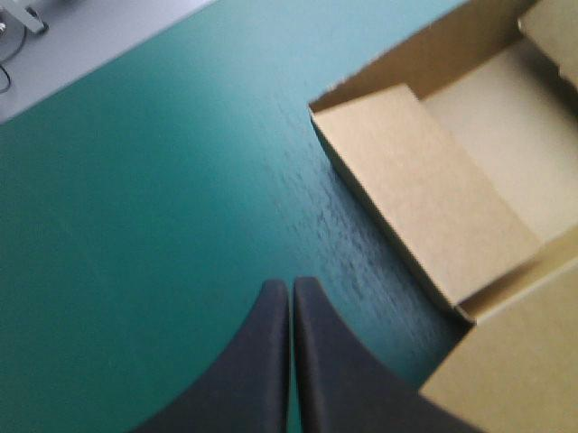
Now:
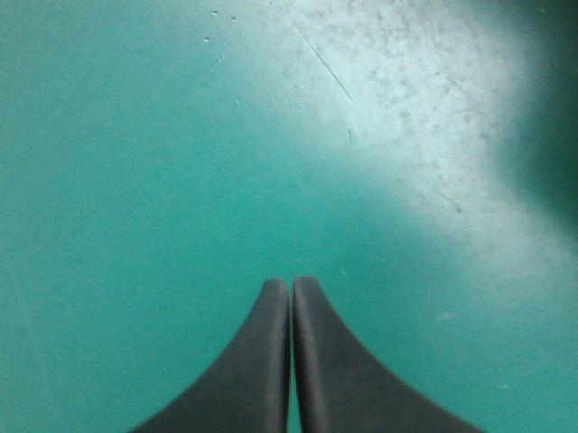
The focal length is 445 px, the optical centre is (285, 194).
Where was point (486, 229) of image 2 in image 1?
out of view
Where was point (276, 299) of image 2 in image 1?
on the gripper
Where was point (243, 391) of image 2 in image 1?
on the gripper
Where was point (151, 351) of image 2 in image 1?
out of view
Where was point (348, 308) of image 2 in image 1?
out of view
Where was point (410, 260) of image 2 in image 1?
out of view
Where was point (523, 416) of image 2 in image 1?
out of view
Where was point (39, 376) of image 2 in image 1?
out of view
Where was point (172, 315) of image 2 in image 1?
out of view
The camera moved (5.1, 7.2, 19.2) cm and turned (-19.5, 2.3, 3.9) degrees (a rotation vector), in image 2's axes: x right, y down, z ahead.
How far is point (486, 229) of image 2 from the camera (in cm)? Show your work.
In image 1: out of view, so can't triangulate
Estimated depth: about 20.5 cm
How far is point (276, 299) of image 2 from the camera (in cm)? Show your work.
In image 1: it moves with the camera, so can't triangulate
Estimated depth: about 10.2 cm
